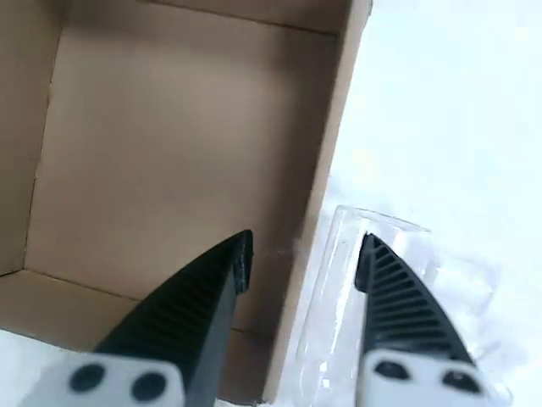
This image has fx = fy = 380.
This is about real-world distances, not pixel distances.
point-to-point distance the spot at (441, 48)–the spot at (306, 387): 17.8cm
greater camera distance (the spot at (170, 236), the spot at (83, 391)): the spot at (170, 236)
range the spot at (83, 391) to the spot at (496, 321): 17.7cm
the spot at (441, 48) depth from viewpoint: 18.6cm
the spot at (306, 387) depth from viewpoint: 19.0cm
camera depth of the spot at (515, 177): 18.4cm
the spot at (496, 321) depth: 18.0cm
